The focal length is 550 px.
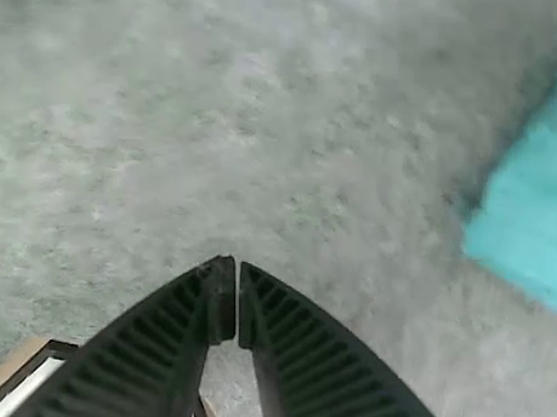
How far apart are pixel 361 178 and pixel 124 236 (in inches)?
4.18

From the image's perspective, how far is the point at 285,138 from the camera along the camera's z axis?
0.743 ft

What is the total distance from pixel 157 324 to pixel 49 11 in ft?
0.49

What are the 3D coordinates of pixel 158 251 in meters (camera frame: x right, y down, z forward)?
(-0.053, 0.019, 0.243)

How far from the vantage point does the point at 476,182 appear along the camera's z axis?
0.24 meters

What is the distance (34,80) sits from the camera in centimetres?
21.3

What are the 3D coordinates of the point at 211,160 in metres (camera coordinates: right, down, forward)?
(-0.028, -0.020, 0.229)

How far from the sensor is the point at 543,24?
0.21 m

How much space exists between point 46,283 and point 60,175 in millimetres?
52

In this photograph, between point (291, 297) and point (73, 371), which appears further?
point (291, 297)

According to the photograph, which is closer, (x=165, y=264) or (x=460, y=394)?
(x=165, y=264)

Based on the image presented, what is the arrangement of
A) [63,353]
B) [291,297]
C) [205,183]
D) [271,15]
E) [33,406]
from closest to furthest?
[33,406], [291,297], [271,15], [205,183], [63,353]

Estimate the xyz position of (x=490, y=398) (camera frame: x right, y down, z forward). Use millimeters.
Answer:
(108, 96, 284)

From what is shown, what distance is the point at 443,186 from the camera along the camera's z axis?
9.38 inches

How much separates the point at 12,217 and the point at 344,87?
15.1 centimetres

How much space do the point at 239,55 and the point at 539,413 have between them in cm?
23.7

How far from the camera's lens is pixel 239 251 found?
0.24 m

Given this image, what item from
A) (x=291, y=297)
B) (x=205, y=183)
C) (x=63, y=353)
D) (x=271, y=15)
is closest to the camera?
(x=291, y=297)

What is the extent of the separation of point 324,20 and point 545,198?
0.11m

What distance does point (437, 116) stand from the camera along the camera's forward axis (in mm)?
227

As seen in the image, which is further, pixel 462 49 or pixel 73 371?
pixel 462 49

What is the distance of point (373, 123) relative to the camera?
0.742 ft

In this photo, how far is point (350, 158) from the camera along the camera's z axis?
0.759 feet
